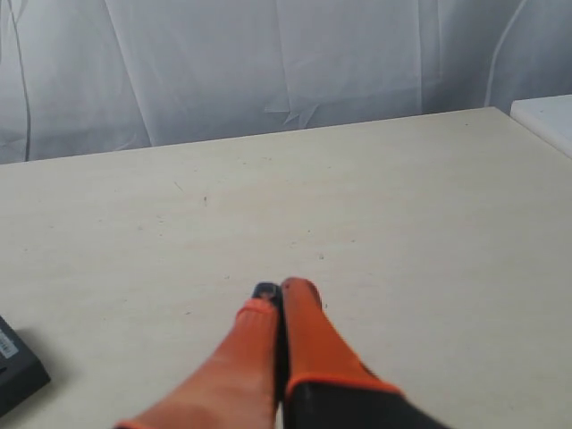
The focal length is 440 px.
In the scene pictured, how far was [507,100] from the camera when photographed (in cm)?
76.1

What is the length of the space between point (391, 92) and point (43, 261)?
562 millimetres

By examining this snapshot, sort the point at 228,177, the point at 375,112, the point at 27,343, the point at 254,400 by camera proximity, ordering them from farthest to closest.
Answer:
the point at 375,112 → the point at 228,177 → the point at 27,343 → the point at 254,400

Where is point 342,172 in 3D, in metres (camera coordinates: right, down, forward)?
(0.073, -0.032, 0.554)

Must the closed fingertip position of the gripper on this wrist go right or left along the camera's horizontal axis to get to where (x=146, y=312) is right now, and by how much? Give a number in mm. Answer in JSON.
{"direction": "left", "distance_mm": 118}

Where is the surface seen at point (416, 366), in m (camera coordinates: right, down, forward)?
(0.092, 0.118, 0.309)

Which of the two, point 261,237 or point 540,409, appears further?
point 261,237

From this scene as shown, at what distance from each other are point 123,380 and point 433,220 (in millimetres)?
318

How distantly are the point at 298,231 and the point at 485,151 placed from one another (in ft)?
0.926

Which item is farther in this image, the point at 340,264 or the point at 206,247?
the point at 206,247

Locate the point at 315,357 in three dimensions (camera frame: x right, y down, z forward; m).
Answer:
(0.006, 0.029, 0.079)

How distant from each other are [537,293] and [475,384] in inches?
4.26

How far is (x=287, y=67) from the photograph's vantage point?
0.705m

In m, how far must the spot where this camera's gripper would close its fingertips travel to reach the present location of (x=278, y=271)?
0.287

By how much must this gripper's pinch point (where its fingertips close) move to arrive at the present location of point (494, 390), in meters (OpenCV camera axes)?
(0.137, 0.094, 0.169)

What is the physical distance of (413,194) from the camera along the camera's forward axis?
49.5 cm

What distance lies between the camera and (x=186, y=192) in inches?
21.66

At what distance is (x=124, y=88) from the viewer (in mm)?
710

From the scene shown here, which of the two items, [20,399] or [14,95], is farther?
[14,95]

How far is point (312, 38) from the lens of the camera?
0.683m

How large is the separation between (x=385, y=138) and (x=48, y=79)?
1.734 ft

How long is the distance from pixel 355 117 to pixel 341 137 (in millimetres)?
127

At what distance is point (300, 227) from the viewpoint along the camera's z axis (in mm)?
461

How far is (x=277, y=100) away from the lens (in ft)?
2.405

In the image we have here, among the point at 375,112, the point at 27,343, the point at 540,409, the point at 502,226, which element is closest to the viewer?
the point at 540,409

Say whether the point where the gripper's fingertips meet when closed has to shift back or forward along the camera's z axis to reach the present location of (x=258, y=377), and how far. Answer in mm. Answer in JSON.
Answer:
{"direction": "back", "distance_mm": 48}

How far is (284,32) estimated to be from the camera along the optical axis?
0.676 meters
